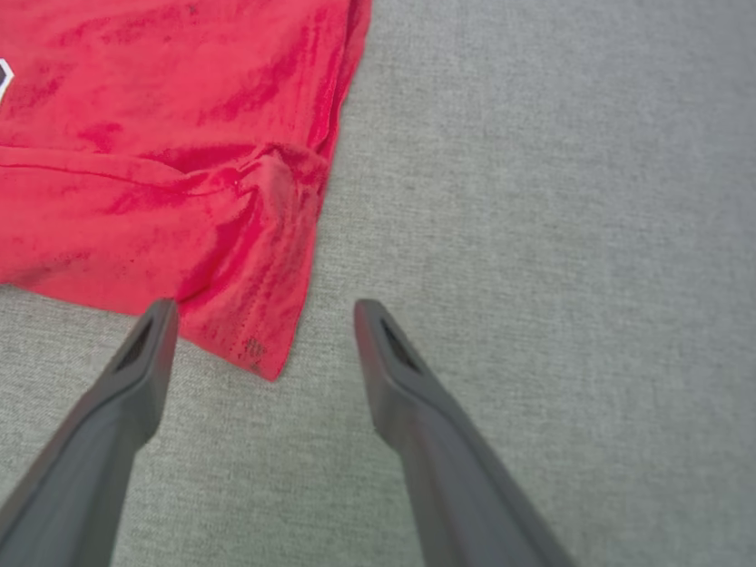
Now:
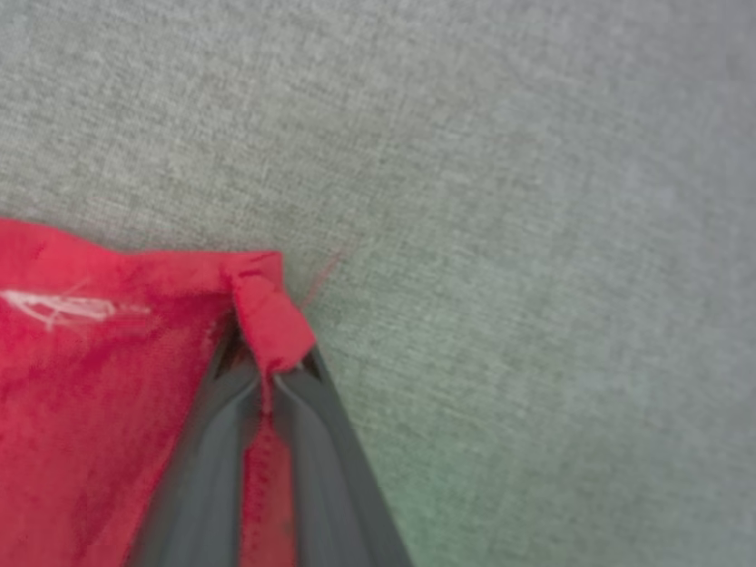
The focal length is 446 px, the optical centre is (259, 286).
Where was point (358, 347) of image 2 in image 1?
[381, 65]
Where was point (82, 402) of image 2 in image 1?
[259, 97]
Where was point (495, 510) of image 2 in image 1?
[483, 122]
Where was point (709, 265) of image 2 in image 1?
[558, 13]
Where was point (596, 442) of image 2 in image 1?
[528, 88]
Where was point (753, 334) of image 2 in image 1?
[606, 37]
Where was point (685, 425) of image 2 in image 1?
[582, 77]
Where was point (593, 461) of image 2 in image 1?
[530, 96]
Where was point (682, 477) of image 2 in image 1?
[595, 101]
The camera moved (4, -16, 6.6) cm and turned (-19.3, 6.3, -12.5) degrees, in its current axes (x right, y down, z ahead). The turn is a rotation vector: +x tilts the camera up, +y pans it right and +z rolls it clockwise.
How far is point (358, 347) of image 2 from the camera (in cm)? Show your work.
Same point in image 1: (381, 65)
Lens distortion: small
With the camera's turn undone = (381, 65) rotated by (19.3, -6.3, 12.5) degrees = (427, -117)
Shift in y = -117 − 347 = -464 px
Pixels from centre = -117 − 286 = -403 px
Depth = (focal length × move down − pixels from centre × move ahead) ÷ shift = (446 × (-16) − (-403) × 6.6) ÷ (-464) = (-7136 − (-2659.8)) ÷ (-464) = -4476.2 ÷ (-464) = 9.6 cm
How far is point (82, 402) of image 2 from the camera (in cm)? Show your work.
Same point in image 1: (259, 97)
Lens distortion: small
With the camera's turn undone = (259, 97) rotated by (19.3, -6.3, 12.5) degrees = (274, -118)
Shift in y = -118 − 402 = -520 px
Pixels from centre = -118 − 286 = -404 px
Depth = (focal length × move down − pixels from centre × move ahead) ÷ shift = (446 × (-16) − (-404) × 6.6) ÷ (-520) = (-7136 − (-2666.4)) ÷ (-520) = -4469.6 ÷ (-520) = 8.6 cm
